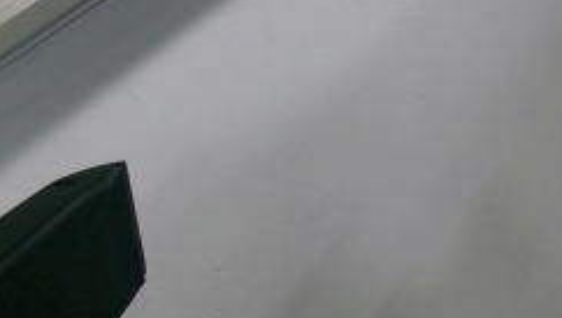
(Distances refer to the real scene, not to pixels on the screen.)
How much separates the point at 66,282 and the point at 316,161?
9.6cm

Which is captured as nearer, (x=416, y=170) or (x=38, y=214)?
(x=38, y=214)

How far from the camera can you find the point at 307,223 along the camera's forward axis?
0.488ft

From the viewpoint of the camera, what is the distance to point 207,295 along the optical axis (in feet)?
0.464

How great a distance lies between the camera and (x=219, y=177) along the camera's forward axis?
16.4 centimetres

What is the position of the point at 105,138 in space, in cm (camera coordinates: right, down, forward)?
(-5.9, -0.7, 18.1)

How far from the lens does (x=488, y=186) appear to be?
14.5cm

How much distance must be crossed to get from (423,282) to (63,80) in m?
0.151

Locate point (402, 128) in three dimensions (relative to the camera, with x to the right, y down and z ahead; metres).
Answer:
(0.040, -0.010, 0.162)

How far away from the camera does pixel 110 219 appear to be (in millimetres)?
88

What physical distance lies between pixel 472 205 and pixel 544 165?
27 mm

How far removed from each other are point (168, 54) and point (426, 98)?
0.098m

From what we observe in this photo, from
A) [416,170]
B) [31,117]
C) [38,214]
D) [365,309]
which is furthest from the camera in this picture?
[31,117]

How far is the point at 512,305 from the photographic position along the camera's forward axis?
124mm

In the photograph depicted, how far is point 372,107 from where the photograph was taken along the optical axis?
6.65 inches

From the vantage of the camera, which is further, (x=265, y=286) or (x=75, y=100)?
(x=75, y=100)

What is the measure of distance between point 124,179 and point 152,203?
2.83 inches

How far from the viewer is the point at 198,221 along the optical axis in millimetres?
156

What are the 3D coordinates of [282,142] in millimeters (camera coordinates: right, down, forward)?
(1, -5, 167)

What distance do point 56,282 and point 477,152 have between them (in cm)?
12.3

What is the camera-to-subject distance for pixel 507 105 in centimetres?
16.0

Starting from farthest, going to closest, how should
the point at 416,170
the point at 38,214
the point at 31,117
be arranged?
the point at 31,117
the point at 416,170
the point at 38,214

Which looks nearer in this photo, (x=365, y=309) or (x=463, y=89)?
(x=365, y=309)
